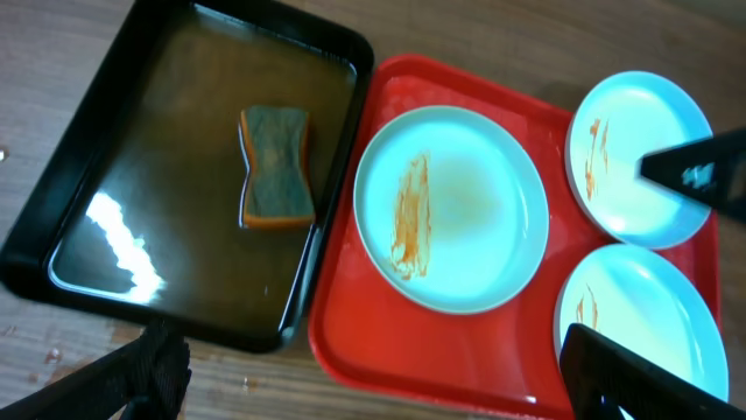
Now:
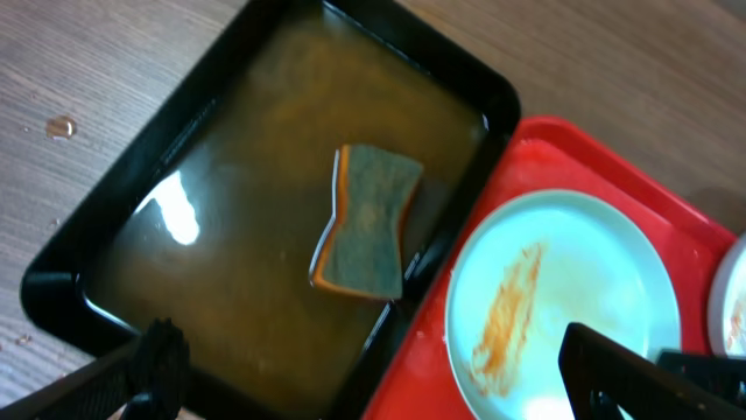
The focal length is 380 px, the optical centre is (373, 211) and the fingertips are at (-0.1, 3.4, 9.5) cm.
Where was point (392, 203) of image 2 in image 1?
[290, 145]
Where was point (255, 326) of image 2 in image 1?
[206, 270]
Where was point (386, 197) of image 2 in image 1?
[283, 141]
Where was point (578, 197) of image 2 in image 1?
[444, 110]
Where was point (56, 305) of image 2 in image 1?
[32, 282]
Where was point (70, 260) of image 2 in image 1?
[33, 250]
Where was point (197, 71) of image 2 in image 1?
[98, 83]
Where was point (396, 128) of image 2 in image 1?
[283, 91]
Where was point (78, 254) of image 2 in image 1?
[39, 246]
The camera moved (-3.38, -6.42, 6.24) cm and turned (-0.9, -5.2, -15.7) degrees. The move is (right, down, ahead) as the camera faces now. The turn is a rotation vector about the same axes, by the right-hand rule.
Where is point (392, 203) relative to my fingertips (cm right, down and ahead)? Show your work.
Match in image 1: (290, 145)
Lens distortion: small
With the camera's turn undone = (290, 145) rotated by (0.9, 5.2, 15.7) degrees = (346, 125)
Disparity in y = 125 - 203 = -78 px
Pixels from centre = 125 - 211 = -86 px
Depth = (focal length * move down - pixels from centre * move ahead) / disparity = (380 * (-6.42) - (-86) * 6.24) / (-78) = (-2439.6 - (-536.64)) / (-78) = -1902.96 / (-78) = 24.4 cm
Right of the camera = (x - centre x) * depth / focal length = (392 - 373) * 24.4 / 380 = 1.2 cm
Down from the camera = (y - centre y) * depth / focal length = (203 - 211) * 24.4 / 380 = -0.5 cm
Offset = (right, down, depth) - fingertips = (1.2, -0.5, 24.4) - (-0.1, 3.4, 9.5) = (1.3, -3.9, 14.9) cm
Between the fingers? no
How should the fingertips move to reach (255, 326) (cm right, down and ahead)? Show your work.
Match in image 1: (206, 270)
Lens distortion: small
With the camera's turn undone = (206, 270) rotated by (0.9, 5.2, 15.7) degrees = (237, 221)
Disparity in y = 221 - 326 = -105 px
Pixels from centre = 221 - 211 = 10 px
Depth = (focal length * move down - pixels from centre * move ahead) / disparity = (380 * (-6.42) - 10 * 6.24) / (-105) = (-2439.6 - 62.4) / (-105) = -2502 / (-105) = 23.8 cm
Right of the camera = (x - centre x) * depth / focal length = (255 - 373) * 23.8 / 380 = -7.4 cm
Down from the camera = (y - centre y) * depth / focal length = (326 - 211) * 23.8 / 380 = 7.2 cm
Offset = (right, down, depth) - fingertips = (-7.4, 7.2, 23.8) - (-0.1, 3.4, 9.5) = (-7.3, 3.8, 14.3) cm
Between the fingers? no
